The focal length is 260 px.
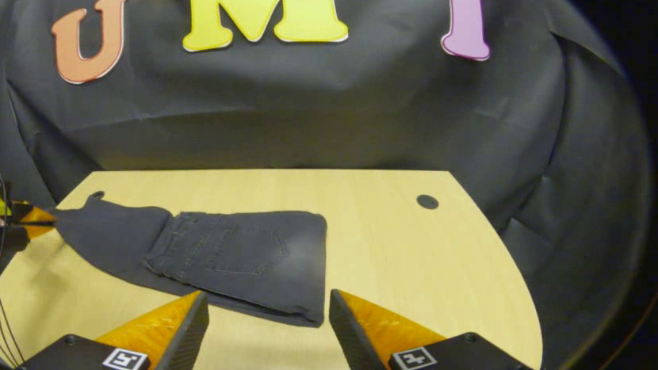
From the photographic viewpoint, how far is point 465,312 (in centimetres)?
31.8

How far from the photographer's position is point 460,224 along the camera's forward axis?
498mm

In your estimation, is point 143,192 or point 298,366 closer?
point 298,366

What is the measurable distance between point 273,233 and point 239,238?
0.059 metres

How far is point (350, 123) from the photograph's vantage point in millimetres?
564

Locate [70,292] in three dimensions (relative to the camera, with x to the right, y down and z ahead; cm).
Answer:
(-44.1, 22.4, 23.1)

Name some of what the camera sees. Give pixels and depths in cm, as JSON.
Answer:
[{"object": "wooden table", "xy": [409, 265], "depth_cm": 40.6}, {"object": "jeans", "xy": [227, 261], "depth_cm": 34.3}]

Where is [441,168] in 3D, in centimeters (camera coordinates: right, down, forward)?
(33.2, -5.5, 68.8)

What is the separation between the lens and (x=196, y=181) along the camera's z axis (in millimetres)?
584

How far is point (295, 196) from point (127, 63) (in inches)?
22.41

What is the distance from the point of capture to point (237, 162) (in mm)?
622

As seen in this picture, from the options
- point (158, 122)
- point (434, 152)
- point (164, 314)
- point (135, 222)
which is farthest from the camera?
point (434, 152)

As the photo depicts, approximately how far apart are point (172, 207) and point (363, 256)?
422mm

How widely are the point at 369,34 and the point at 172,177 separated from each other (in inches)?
24.71

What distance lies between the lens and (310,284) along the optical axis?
1.087ft

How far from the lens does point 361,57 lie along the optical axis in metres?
0.457

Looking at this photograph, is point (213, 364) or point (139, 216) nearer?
point (213, 364)

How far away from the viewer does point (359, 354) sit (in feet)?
0.295
